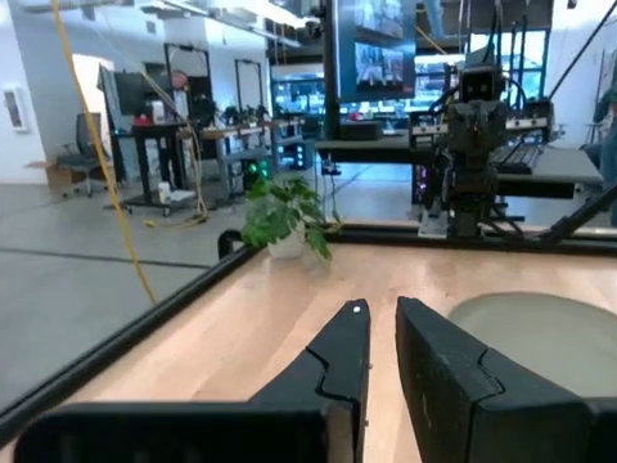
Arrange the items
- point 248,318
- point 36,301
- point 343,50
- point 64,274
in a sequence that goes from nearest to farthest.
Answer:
point 248,318
point 343,50
point 36,301
point 64,274

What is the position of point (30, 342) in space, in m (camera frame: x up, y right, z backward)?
(-0.519, -1.292, -2.017)

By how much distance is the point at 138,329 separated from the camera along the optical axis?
488 mm

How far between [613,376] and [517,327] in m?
0.104

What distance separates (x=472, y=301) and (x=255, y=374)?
0.859 feet

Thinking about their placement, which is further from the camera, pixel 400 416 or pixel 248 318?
pixel 248 318

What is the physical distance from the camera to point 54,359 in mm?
1873

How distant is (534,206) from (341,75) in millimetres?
633

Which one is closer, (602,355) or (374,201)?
(602,355)

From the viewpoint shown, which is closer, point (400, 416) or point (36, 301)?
point (400, 416)

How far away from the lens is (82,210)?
453.8 cm

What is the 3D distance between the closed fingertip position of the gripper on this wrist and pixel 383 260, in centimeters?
59.6

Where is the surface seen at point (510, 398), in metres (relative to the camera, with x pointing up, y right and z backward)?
(-0.023, 0.028, -0.055)

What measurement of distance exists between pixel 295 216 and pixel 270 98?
4448 millimetres

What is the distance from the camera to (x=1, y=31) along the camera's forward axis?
179.80 inches

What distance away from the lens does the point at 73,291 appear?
2558 millimetres

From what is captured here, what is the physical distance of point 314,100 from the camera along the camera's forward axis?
4787 mm

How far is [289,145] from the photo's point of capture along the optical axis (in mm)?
4762

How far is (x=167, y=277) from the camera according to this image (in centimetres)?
266.9

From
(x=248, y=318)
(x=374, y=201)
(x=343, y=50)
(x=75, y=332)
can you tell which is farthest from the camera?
(x=374, y=201)

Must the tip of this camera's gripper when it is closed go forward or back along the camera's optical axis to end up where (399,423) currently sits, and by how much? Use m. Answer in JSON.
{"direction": "forward", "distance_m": 0.225}

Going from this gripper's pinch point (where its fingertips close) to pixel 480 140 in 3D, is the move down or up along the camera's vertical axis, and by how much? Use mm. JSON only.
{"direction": "up", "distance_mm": 137}

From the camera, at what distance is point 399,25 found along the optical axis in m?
1.419

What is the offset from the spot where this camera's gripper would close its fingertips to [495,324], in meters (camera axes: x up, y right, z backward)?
(-0.085, 0.192, -0.343)

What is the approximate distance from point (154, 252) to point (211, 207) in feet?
4.004

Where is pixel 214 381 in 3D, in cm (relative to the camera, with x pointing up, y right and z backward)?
(-14.5, -9.0, -40.7)

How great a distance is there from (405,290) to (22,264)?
3263 millimetres
